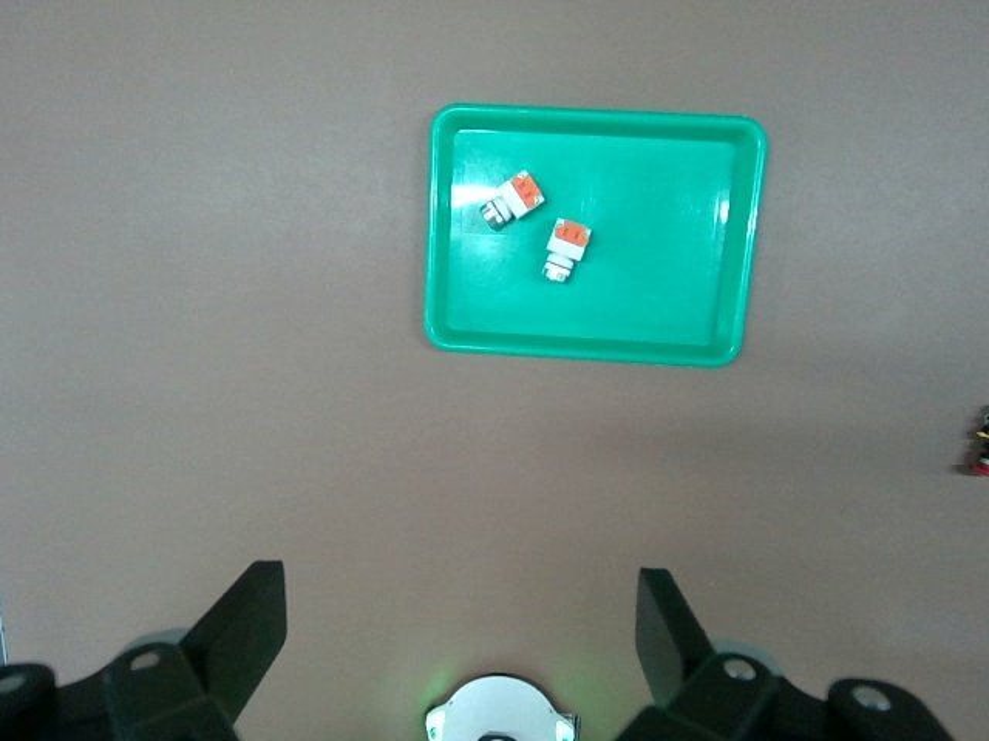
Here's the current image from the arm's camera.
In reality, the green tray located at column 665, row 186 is 33.6 centimeters wide.
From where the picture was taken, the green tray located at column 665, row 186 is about 62.8 centimeters away.
